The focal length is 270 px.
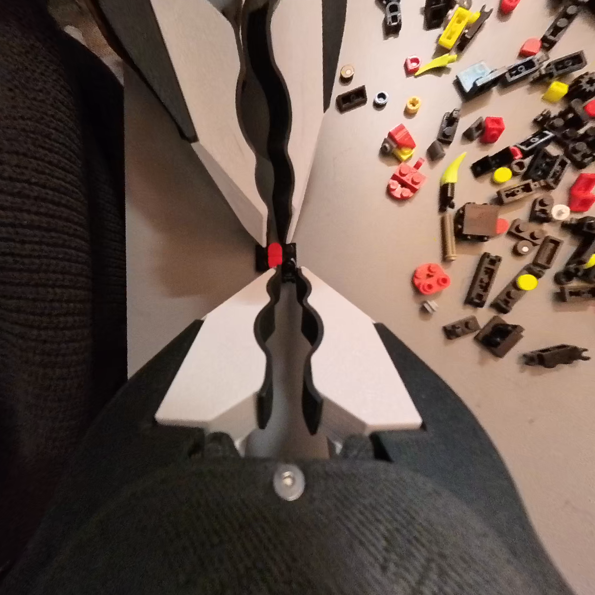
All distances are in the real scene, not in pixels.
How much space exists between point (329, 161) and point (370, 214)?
40 millimetres

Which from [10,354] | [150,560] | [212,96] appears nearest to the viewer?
[150,560]

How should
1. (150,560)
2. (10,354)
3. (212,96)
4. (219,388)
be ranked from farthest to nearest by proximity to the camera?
(10,354), (212,96), (219,388), (150,560)

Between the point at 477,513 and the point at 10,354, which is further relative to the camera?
the point at 10,354

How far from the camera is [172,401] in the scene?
0.222 ft

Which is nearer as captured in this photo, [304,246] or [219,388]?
[219,388]

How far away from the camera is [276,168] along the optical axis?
0.136 m

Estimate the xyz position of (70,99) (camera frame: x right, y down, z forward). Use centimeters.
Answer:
(-12.6, -10.9, 14.5)

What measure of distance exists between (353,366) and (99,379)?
166 mm

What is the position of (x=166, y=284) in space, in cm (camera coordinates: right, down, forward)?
(-8.2, -0.9, 16.8)

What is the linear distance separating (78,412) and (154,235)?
110mm

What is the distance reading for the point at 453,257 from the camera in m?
0.148

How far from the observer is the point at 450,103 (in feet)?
0.507

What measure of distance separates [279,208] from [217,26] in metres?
0.071

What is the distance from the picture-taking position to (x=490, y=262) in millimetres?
149

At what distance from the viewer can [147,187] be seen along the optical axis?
0.558 ft

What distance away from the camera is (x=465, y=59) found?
0.155 metres

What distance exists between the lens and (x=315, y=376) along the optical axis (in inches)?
2.97

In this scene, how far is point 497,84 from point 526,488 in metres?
0.217

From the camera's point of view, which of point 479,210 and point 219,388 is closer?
point 219,388

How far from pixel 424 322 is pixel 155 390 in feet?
0.446

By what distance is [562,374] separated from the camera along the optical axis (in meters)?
0.146

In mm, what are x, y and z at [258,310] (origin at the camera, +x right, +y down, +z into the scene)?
(-14, 5, 98)
